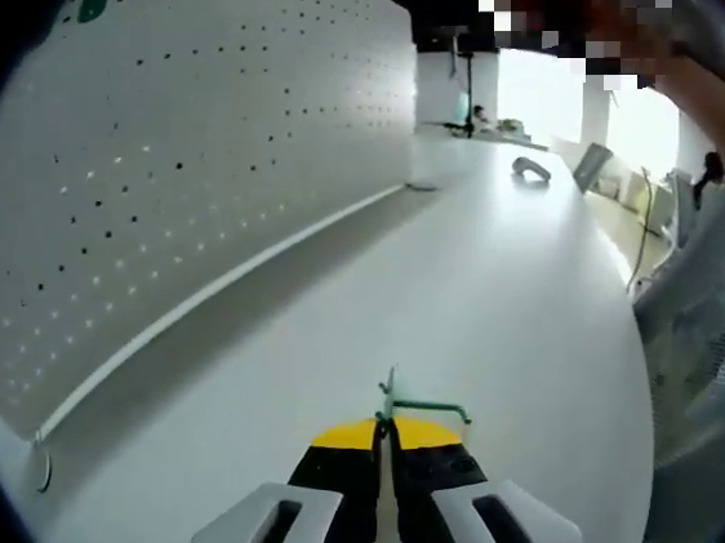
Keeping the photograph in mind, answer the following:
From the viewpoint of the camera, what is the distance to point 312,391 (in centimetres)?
14.9

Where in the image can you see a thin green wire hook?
(425,408)

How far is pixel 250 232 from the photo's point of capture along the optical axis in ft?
0.87

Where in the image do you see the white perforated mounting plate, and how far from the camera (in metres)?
[170, 168], 0.175 metres

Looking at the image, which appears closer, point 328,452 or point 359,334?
point 328,452

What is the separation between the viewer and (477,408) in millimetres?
129

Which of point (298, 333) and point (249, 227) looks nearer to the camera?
point (298, 333)

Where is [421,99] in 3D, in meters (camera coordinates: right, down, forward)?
(1.051, -3.289, 4.403)

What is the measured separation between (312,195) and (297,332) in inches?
7.49

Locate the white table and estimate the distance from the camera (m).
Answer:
(480, 271), 0.245 m

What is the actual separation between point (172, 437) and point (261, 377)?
76 millimetres

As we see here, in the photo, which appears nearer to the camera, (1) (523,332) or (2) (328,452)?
(2) (328,452)

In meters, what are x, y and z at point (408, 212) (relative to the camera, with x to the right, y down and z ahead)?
(0.065, -0.086, 0.385)

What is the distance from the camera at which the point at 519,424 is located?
114 millimetres

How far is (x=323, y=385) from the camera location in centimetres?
15.3

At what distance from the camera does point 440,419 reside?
0.13 m

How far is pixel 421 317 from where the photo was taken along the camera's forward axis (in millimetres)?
197

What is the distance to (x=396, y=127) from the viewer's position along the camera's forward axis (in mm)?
425

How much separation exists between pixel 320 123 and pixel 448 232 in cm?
20.5

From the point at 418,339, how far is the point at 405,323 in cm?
1.9
